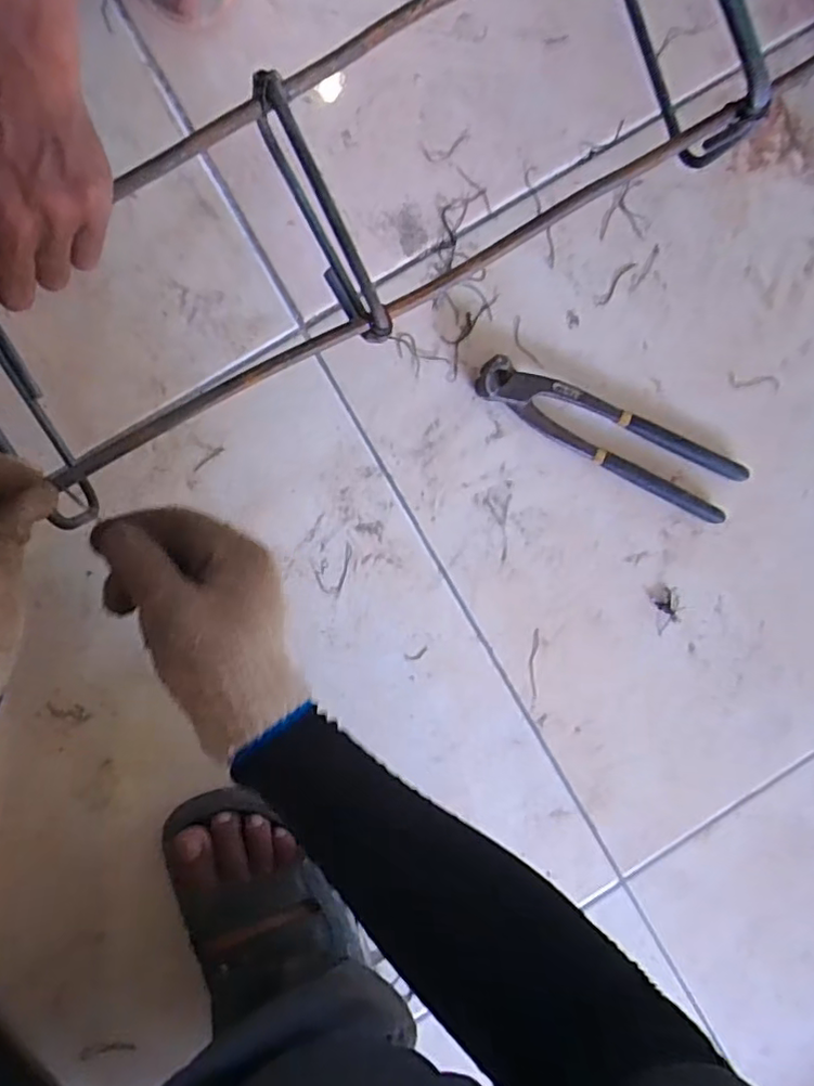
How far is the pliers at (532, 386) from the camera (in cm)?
47.9
